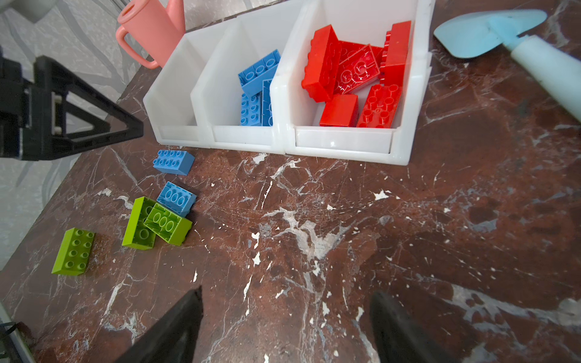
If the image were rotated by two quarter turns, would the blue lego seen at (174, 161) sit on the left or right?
Right

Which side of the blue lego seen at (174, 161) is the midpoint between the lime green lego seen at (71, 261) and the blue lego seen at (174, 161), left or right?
Left

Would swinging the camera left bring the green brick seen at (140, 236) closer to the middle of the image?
Yes

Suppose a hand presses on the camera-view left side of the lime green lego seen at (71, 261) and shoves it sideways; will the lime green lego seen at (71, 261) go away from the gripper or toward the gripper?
Toward the gripper

